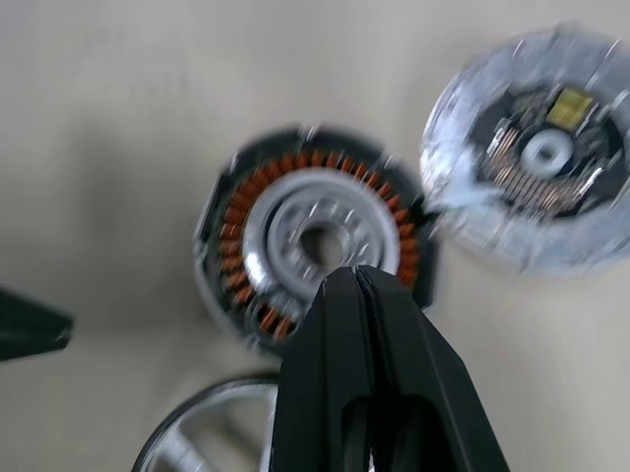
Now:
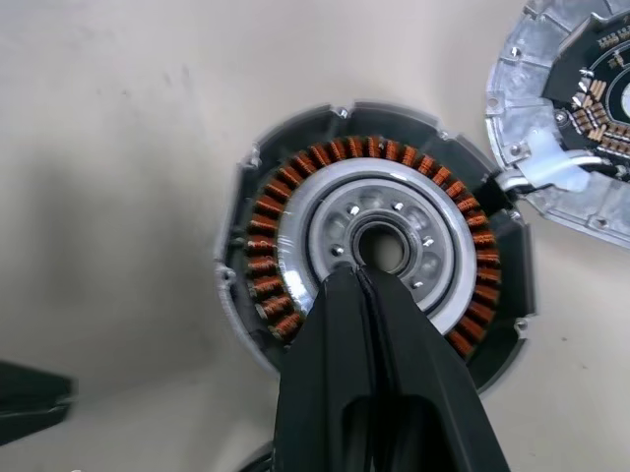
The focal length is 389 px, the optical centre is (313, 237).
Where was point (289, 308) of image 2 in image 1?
[247, 281]
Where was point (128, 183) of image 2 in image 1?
[127, 165]
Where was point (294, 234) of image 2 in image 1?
[259, 224]
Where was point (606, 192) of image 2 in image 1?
[503, 218]
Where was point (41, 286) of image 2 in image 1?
[49, 244]
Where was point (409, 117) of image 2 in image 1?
[363, 139]
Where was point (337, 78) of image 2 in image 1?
[313, 92]
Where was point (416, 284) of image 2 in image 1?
hidden
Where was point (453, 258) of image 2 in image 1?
[381, 257]
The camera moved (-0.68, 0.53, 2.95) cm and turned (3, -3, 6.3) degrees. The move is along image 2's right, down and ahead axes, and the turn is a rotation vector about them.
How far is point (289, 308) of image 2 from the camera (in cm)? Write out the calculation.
Same point in image 1: (247, 281)
Lens distortion: small
Without the rotation = (247, 281) rotated by (-3, 3, -6.3) degrees = (274, 307)
Disparity in x = 274 − 289 = -15 px
Pixels from centre = 274 − 313 = -39 px
Depth = (focal length × move right − pixels from centre × move ahead) ÷ disparity = (389 × (-0.68) − (-39) × 2.95) ÷ (-15) = (-264.52 − (-115.05)) ÷ (-15) = -149.47 ÷ (-15) = 10.0 cm
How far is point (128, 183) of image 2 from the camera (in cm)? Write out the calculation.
Same point in image 1: (127, 165)
Lens distortion: small
Without the rotation = (127, 165) rotated by (-3, 3, -6.3) degrees = (147, 206)
Disparity in y = 206 − 183 = 23 px
Pixels from centre = 206 − 237 = -31 px
Depth = (focal length × move down − pixels from centre × move ahead) ÷ disparity = (389 × 0.53 − (-31) × 2.95) ÷ 23 = (206.17 − (-91.45)) ÷ 23 = 297.62 ÷ 23 = 12.9 cm
